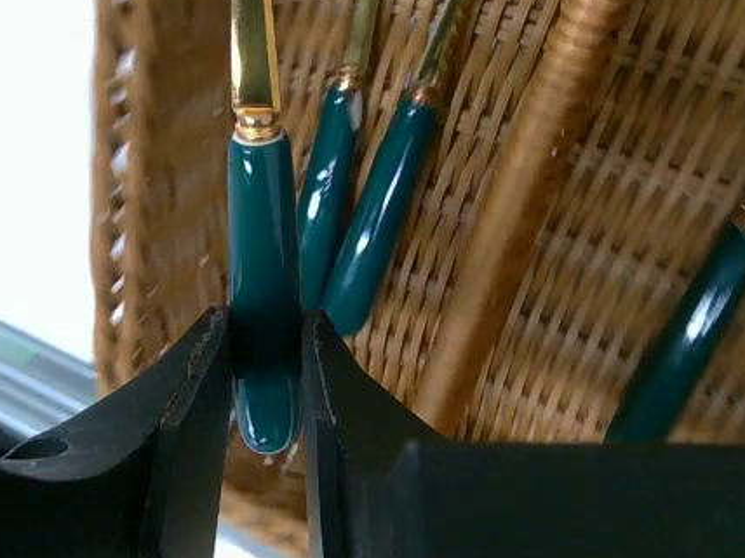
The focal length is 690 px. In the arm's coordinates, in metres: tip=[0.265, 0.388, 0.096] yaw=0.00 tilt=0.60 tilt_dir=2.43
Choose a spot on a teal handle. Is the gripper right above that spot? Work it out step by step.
Teal handle: at (369, 244)
Going straight down, the gripper lands at: (375, 210)
Gap right in the picture ~ 0.000 m
Gap up in the picture ~ -0.010 m
Picture right, in the arm's axes = (cos(yaw), sin(yaw)) = (cos(0.00), sin(0.00)) = (1.000, 0.000)
Picture up, in the arm's axes = (-sin(yaw), cos(yaw)) = (0.000, 1.000)
Move = gap right * picture right + gap up * picture up = 0.000 * (1.000, 0.000) + (-0.010) * (0.000, 1.000) = (0.000, -0.010) m
Target = tip + move = (0.265, 0.388) + (0.000, -0.010) = (0.265, 0.378) m
Length of the move = sqrt(0.000**2 + (-0.010)**2) = 0.010 m
Lined up (within 0.02 m)? 0.010 < 0.02, so yes
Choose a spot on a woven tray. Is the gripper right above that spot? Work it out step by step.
Woven tray: at (651, 21)
Going straight down, the gripper lands at: (375, 210)
Gap right in the picture ~ 0.060 m
Gap up in the picture ~ 0.058 m
Picture right, in the arm's axes = (cos(yaw), sin(yaw)) = (cos(0.00), sin(0.00)) = (1.000, 0.000)
Picture up, in the arm's axes = (-sin(yaw), cos(yaw)) = (0.000, 1.000)
Move = gap right * picture right + gap up * picture up = 0.060 * (1.000, 0.000) + 0.058 * (0.000, 1.000) = (0.060, 0.058) m
Target = tip + move = (0.265, 0.388) + (0.060, 0.058) = (0.325, 0.446) m
Length of the move = sqrt(0.060**2 + 0.058**2) = 0.083 m
Lined up (within 0.02 m)? 0.083 >= 0.02, so no
